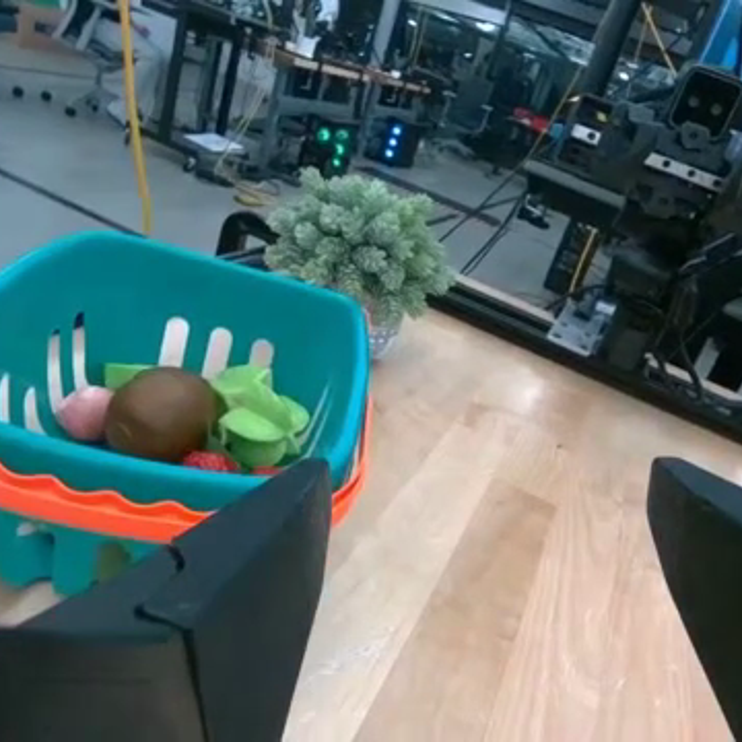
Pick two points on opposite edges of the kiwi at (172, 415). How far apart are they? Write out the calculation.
Physical size ≈ 5.0 cm
Endpoints: (111, 403), (212, 423)
Apparent size = √((212 − 111)² + (423 − 403)²) = 103 px
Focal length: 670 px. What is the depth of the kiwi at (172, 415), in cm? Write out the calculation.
Distance from the camera = focal length × physical size ÷ apparent size = 670 × 5.0 ÷ 103 = 32.5 cm
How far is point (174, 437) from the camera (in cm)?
33.6
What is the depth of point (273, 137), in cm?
396.3
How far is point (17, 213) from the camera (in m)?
2.620
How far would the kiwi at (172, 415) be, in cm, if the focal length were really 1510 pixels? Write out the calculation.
Distance from the camera = focal length × physical size ÷ apparent size = 1510 × 5.0 ÷ 103 = 73.3 cm
